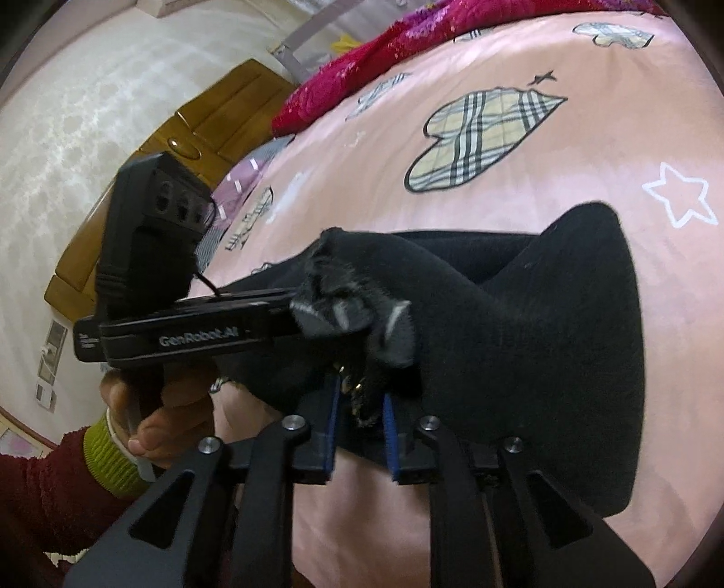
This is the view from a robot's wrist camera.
How much distance separates the camera from pixel <470, 98>? Use inches.

11 inches

Pixel <474, 376> closer than 9 inches to the lens? Reply YES or NO.

YES

Between pixel <410, 124> and pixel <173, 433>, what's closest to the camera?

pixel <173, 433>

Which lies at a shorter distance from the camera: pixel <230, 310> or pixel <402, 159>?

pixel <230, 310>

Estimate the distance between the camera and pixel <439, 438>. Use inches.

3 inches

